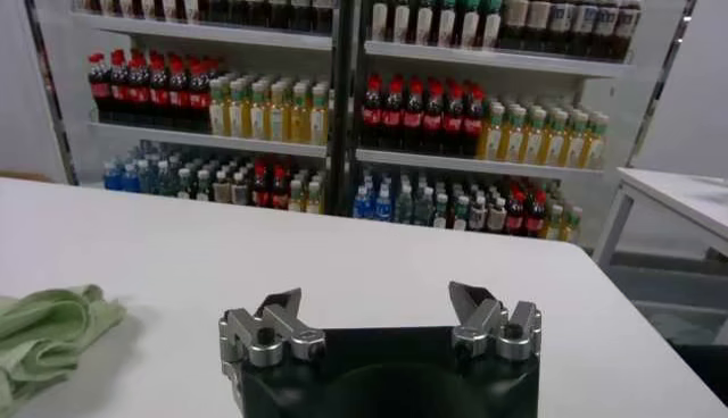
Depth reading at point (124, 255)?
0.51 m.
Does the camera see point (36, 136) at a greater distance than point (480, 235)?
Yes.
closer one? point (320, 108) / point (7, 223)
Point (7, 223).
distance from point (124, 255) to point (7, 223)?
0.21 m.
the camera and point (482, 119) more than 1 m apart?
Yes.
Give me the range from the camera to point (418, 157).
1.34 m.
